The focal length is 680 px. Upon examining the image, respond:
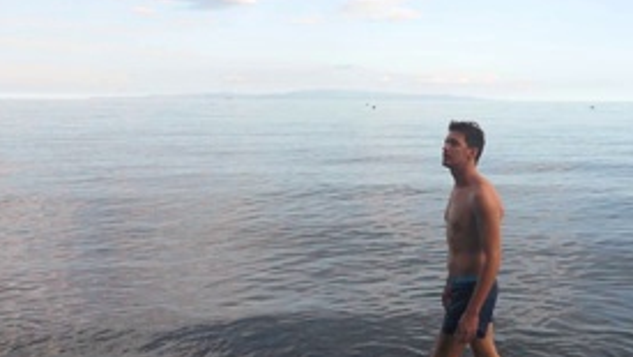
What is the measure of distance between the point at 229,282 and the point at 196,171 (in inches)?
829

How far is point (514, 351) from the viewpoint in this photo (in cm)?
839

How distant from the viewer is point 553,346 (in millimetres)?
8463

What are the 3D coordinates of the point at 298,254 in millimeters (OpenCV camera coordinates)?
(-304, 1630, 14857)

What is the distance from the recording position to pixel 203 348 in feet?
30.0

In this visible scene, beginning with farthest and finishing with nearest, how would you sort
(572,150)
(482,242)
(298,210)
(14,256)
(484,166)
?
(572,150) > (484,166) > (298,210) > (14,256) > (482,242)

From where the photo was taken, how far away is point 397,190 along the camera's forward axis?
25862 millimetres

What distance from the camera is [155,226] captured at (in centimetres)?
1862

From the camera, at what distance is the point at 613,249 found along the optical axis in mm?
14156

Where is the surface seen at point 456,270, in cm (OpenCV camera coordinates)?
(118, 77, 553)

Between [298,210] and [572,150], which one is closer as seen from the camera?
[298,210]

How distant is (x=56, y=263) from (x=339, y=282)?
236 inches

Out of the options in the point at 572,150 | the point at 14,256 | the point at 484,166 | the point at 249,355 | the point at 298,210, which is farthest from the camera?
the point at 572,150

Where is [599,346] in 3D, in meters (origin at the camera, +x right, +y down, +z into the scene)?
(3.65, 2.17, 8.32)

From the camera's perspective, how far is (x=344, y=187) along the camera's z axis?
26731 mm

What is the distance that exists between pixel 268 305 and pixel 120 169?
81.4 ft

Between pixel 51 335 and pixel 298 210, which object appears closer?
pixel 51 335

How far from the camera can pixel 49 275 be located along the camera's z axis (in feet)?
44.7

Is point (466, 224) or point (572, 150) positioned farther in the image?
point (572, 150)

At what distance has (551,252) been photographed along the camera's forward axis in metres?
14.3

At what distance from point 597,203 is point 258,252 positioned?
11787 mm

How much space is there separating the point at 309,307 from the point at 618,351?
4678 millimetres

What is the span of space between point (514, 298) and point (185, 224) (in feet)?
34.1
